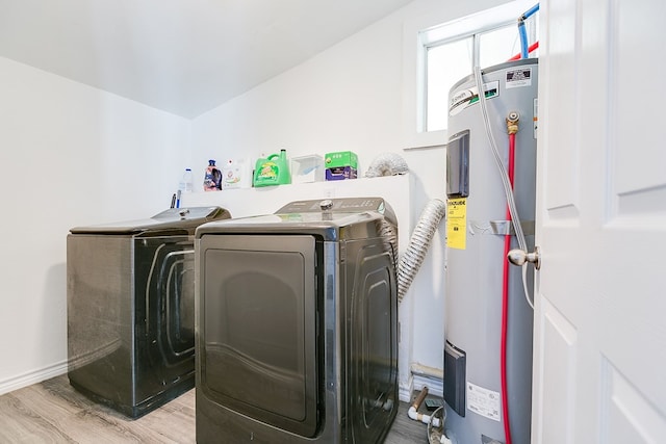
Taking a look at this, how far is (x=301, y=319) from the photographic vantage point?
1011mm

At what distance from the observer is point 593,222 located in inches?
20.0

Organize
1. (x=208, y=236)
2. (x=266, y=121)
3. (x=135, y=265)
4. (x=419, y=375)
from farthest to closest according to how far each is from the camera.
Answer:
(x=266, y=121), (x=419, y=375), (x=135, y=265), (x=208, y=236)

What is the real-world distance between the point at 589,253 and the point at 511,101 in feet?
2.54

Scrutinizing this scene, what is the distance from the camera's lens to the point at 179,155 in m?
2.83

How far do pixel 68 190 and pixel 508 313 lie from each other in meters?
2.78

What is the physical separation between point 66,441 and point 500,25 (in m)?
3.21

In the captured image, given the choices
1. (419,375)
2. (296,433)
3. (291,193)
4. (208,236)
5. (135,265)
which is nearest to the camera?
(296,433)

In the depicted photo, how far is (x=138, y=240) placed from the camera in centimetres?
153

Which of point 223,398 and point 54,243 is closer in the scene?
point 223,398

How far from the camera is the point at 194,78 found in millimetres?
2338

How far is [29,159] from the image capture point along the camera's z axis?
1.88 metres

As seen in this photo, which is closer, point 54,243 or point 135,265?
point 135,265

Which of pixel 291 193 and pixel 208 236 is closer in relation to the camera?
pixel 208 236

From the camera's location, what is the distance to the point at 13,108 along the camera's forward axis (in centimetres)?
182

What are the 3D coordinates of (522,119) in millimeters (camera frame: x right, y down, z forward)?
(697, -378, 1054)

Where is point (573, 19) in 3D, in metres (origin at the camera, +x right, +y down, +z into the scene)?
(0.51, -0.43, 0.61)

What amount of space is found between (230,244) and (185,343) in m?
1.02

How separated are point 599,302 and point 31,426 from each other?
236 cm

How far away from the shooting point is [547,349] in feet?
2.44

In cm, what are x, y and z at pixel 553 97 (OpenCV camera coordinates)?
(57, -32, 74)

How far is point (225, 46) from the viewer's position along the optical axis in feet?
6.71

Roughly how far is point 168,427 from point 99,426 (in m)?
0.35
